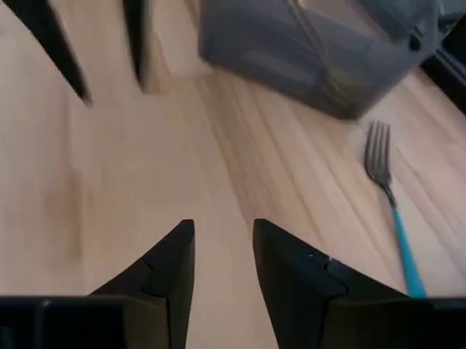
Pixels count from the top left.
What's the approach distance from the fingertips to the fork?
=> 7.2 inches
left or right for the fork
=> right
